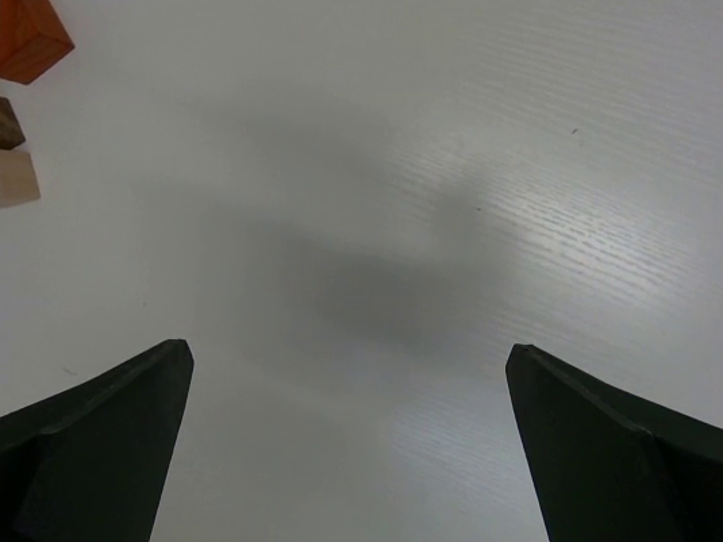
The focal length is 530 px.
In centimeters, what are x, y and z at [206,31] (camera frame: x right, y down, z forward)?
(-8.9, -13.7, 30.4)

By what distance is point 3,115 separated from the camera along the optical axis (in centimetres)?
32.3

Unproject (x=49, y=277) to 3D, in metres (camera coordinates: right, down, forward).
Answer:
(-0.204, 0.004, 0.343)

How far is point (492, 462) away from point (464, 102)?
20.3 centimetres

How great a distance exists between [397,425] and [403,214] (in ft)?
0.405

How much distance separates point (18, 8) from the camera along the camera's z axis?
0.960 ft

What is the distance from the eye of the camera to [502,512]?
12.16 inches

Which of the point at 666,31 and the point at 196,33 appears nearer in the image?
the point at 666,31

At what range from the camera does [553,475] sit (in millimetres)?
116

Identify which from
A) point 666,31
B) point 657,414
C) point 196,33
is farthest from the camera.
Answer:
point 196,33

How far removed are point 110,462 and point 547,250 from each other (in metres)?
0.242

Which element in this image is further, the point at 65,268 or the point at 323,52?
the point at 65,268

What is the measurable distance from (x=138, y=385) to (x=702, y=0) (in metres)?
0.300

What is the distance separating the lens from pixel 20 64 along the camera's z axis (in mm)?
307

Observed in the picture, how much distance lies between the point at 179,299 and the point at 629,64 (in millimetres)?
282

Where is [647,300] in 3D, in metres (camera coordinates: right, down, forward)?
(0.151, 0.016, 0.280)

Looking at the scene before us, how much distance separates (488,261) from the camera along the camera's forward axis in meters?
0.292

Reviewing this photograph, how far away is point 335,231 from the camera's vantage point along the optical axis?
30.5cm

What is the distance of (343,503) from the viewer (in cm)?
32.6

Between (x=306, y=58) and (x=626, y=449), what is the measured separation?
267 millimetres

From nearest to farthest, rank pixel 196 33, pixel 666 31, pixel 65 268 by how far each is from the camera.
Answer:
pixel 666 31 → pixel 196 33 → pixel 65 268

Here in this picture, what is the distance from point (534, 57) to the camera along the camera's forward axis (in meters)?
0.275

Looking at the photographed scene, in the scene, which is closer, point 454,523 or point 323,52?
point 323,52
